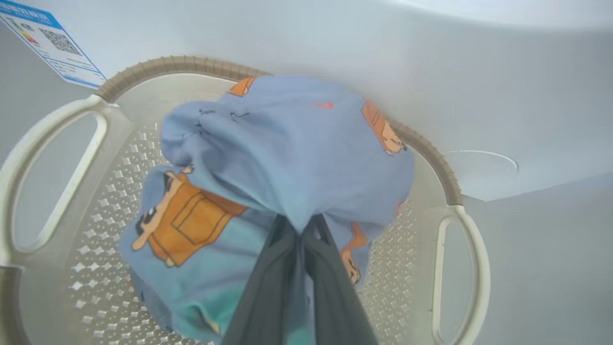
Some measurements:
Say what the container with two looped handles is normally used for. Holding or carrying laundry
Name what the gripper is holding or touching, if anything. A blue patterned cloth
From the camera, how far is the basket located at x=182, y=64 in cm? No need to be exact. 17 cm.
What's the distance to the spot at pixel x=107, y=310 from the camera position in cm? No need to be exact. 15 cm.
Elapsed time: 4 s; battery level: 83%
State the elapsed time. The elapsed time is 4 s.
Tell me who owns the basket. I can't tell from the photo who owns the basket.
